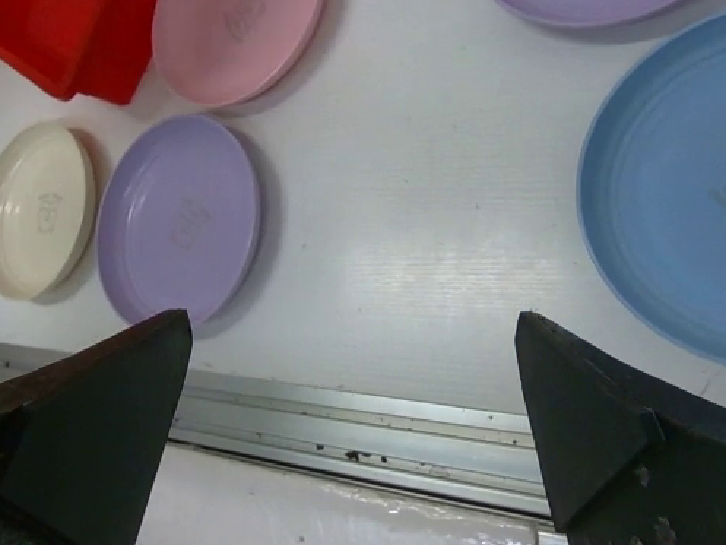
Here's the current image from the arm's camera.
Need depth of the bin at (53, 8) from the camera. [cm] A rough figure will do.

68

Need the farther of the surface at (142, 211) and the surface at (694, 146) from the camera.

surface at (142, 211)

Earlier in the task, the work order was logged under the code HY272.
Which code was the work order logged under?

HY272

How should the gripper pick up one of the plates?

Grip it gently by the rim.

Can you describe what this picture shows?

Several round plates in pastel colours and a red container sit on a white surface with a metal track along its edge, with dark gripper fingers in front.

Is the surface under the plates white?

Yes, the surface is white.

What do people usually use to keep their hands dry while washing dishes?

Rubber gloves

